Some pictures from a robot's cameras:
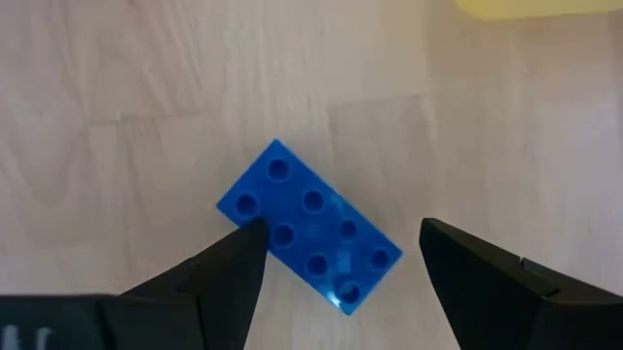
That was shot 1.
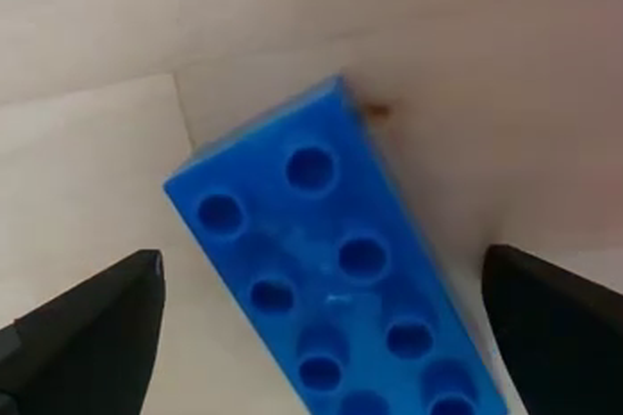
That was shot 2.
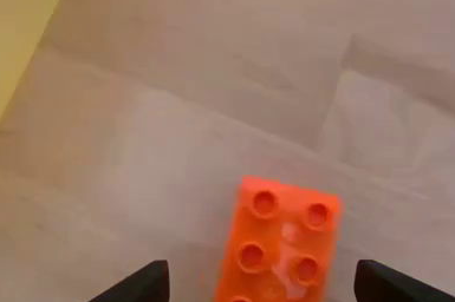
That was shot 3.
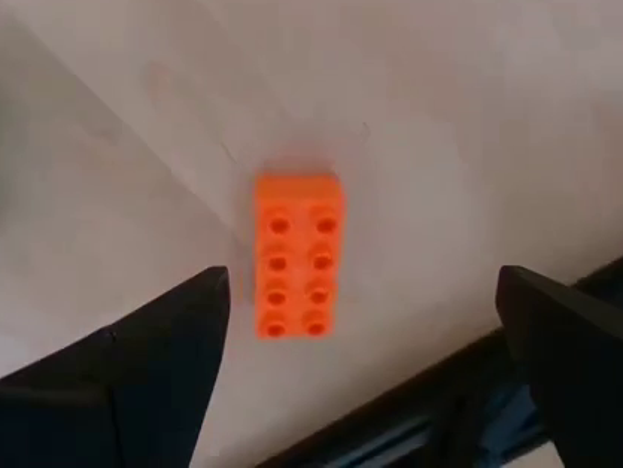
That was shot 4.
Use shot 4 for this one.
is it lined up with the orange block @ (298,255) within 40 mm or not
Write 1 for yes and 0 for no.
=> 1
